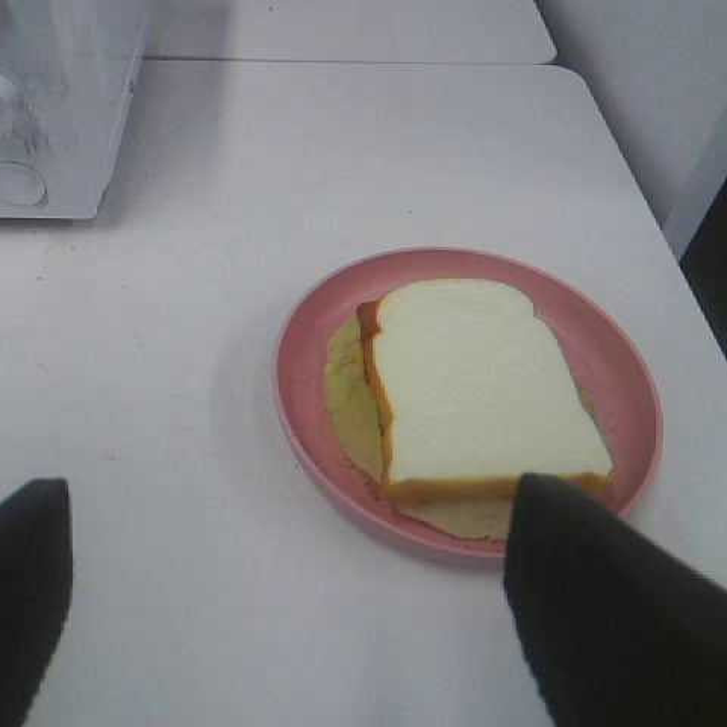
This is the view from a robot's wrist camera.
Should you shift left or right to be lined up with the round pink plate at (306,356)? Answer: I'd say right.
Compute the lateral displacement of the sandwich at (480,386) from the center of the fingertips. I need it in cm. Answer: For the sandwich at (480,386): 10.3 centimetres right.
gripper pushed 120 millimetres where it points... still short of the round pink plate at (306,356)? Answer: Yes.
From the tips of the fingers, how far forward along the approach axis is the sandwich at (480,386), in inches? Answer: 9.8 inches in the pointing direction.
